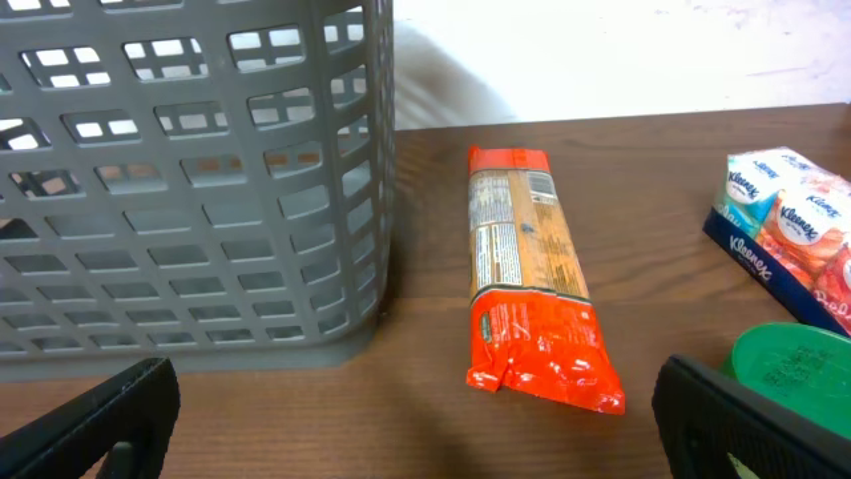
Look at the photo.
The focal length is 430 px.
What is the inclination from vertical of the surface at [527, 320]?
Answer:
about 86 degrees
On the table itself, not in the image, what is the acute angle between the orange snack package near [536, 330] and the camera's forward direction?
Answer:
about 8 degrees
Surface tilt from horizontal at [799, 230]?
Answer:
about 87 degrees
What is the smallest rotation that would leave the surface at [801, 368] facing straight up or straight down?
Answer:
about 3 degrees
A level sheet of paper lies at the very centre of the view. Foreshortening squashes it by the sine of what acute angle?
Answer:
about 37 degrees
